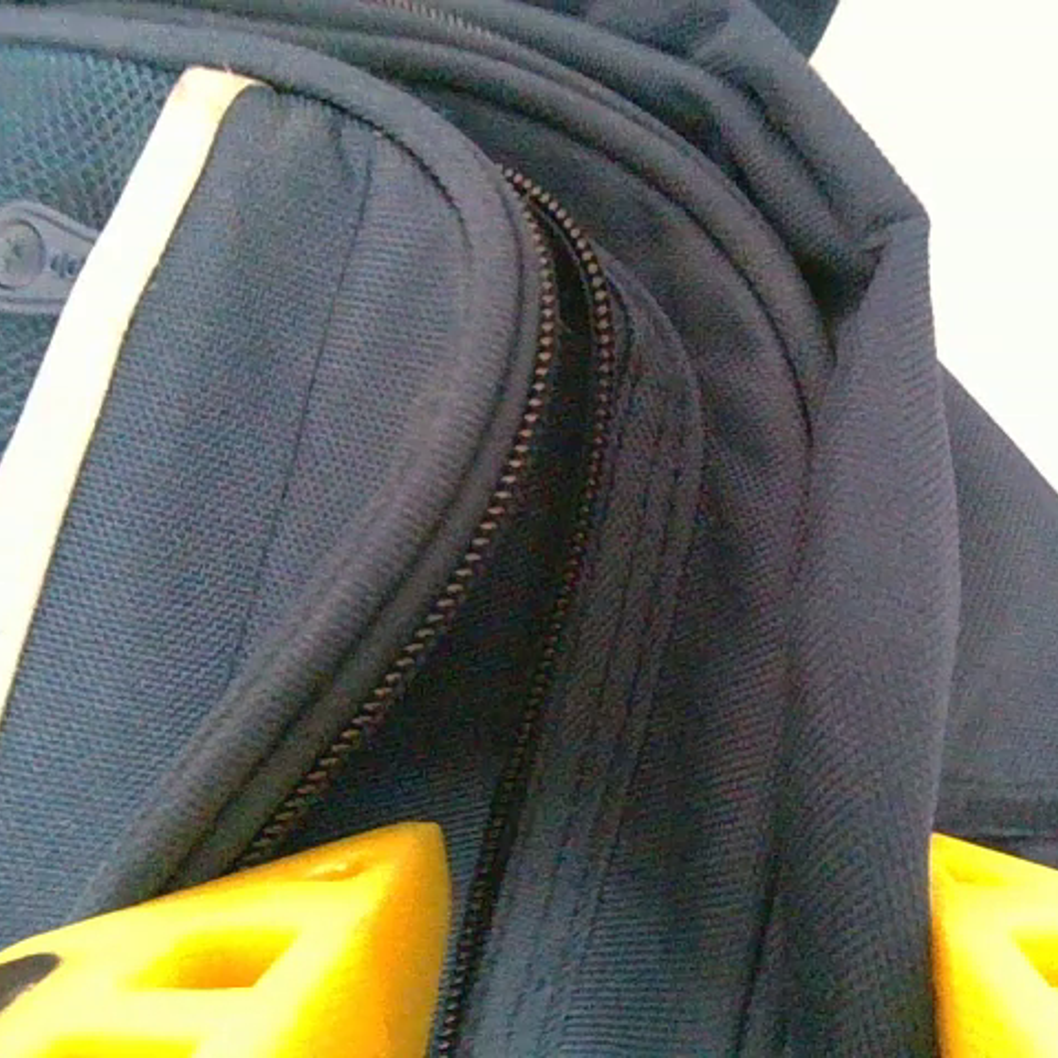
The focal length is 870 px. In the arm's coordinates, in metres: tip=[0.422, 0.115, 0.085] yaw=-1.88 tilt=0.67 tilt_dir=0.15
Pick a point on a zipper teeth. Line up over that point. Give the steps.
Zipper teeth: pixel (510, 792)
Spot straight below the gripper: (673, 853)
Gap right in the picture ≈ -0.017 m
Gap up in the picture ≈ 0.007 m
Picture right, in the arm's axes = (cos(yaw), sin(yaw)) = (cos(-1.88), sin(-1.88)) = (-0.304, -0.953)
Picture up, in the arm's axes = (-sin(yaw), cos(yaw)) = (0.953, -0.304)
Move = gap right * picture right + gap up * picture up = -0.017 * (-0.304, -0.953) + 0.007 * (0.953, -0.304) = (0.012, 0.014) m
New position = tip + move = (0.422, 0.115) + (0.012, 0.014) = (0.434, 0.129) m
Length of the move = sqrt(0.012^2 + 0.014^2) = 0.018 m
Lined up to begin with (within 0.02 m)? 0.018 < 0.02, so yes
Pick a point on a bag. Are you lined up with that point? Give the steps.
Bag: pixel (461, 439)
Spot straight below the gripper: (673, 853)
Gap right in the picture ≈ -0.011 m
Gap up in the picture ≈ 0.043 m
Picture right, in the arm's axes = (cos(yaw), sin(yaw)) = (cos(-1.88), sin(-1.88)) = (-0.304, -0.953)
Picture up, in the arm's axes = (-sin(yaw), cos(yaw)) = (0.953, -0.304)
Move = gap right * picture right + gap up * picture up = -0.011 * (-0.304, -0.953) + 0.043 * (0.953, -0.304) = (0.044, -0.003) m
New position = tip + move = (0.422, 0.115) + (0.044, -0.003) = (0.466, 0.112) m
Length of the move = sqrt(0.044^2 + (-0.003)^2) = 0.044 m
Lined up (within 0.02 m)? 0.044 >= 0.02, so no
